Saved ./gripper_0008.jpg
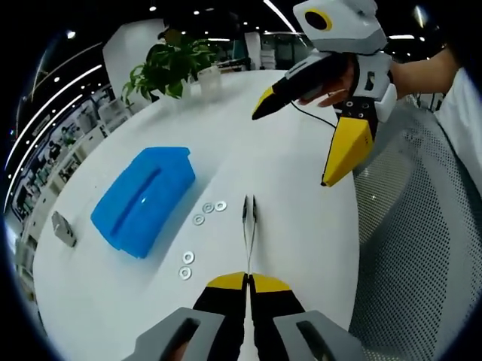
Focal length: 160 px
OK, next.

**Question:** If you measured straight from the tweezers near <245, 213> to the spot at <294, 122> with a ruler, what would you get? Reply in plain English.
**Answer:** The tweezers near <245, 213> and the spot at <294, 122> are 27 centimeters apart.

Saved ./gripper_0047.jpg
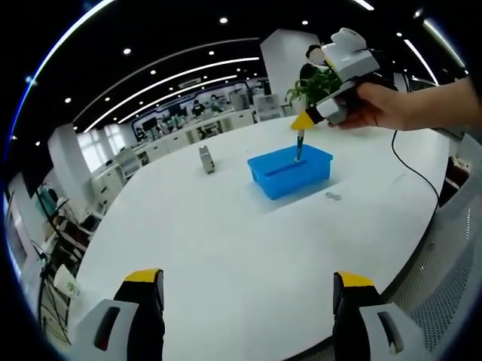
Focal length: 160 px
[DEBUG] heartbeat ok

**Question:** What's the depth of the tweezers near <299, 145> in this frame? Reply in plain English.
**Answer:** The camera is separated from the tweezers near <299, 145> by 27 centimeters.

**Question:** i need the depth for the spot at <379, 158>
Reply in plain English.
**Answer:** The spot at <379, 158> appears at a camera distance of 36 centimeters.

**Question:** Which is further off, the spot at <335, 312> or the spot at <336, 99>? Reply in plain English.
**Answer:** Out of the spot at <335, 312> and the spot at <336, 99>, the one further from the camera is the spot at <336, 99>.

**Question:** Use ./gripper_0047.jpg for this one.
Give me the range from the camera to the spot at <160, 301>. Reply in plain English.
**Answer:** Relative to the camera, the spot at <160, 301> sits at a depth of 7 centimeters.

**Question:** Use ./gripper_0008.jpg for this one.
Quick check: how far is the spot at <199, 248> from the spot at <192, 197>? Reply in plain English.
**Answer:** From the spot at <199, 248> to the spot at <192, 197> it is 8 centimeters.

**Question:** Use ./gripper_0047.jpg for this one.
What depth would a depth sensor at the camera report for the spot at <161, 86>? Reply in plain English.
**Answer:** The depth at the spot at <161, 86> is 386 centimeters.

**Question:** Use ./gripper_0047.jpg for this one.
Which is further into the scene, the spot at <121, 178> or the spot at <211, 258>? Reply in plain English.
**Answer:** Of the pair the spot at <121, 178> and the spot at <211, 258>, the one farther out is the spot at <121, 178>.

